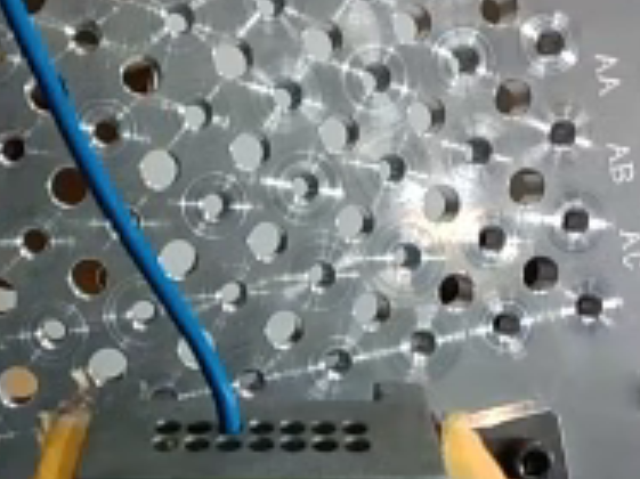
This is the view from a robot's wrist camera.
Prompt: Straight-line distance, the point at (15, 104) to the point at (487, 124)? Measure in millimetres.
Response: 103 millimeters

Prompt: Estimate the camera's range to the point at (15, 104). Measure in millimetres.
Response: 214 millimeters

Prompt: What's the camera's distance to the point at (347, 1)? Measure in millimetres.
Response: 228 millimeters

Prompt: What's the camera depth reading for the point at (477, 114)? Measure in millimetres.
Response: 235 millimeters

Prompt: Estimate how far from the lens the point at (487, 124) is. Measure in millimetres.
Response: 236 millimeters

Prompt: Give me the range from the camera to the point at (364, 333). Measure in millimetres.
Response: 232 millimeters

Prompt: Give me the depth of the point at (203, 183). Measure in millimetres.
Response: 223 millimeters

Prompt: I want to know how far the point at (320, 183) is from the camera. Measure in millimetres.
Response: 228 millimeters

